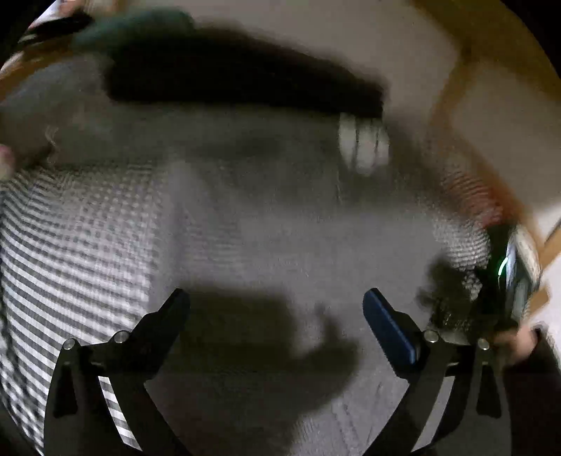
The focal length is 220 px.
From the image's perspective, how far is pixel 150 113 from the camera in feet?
0.701

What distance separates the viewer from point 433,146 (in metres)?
0.770

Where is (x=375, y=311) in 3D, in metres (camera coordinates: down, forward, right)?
(0.039, 0.098, 0.051)

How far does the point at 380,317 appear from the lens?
92 millimetres

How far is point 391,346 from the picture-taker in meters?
0.075

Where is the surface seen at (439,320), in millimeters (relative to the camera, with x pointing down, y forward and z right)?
(98, 183, 188)

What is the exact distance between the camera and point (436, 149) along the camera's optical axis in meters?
0.758

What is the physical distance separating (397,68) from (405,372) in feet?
4.558

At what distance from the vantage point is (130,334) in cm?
6.4

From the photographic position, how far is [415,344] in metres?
0.061

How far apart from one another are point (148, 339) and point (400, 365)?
0.099 metres

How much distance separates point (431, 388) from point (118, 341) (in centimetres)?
10.8

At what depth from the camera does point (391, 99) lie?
961mm

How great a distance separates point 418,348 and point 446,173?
3.275 feet

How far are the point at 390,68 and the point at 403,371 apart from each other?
53.64 inches

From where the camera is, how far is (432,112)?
1.001 metres

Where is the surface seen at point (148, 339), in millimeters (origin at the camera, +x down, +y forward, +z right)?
(40, 66, -50)

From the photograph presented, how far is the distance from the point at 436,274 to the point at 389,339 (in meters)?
0.227
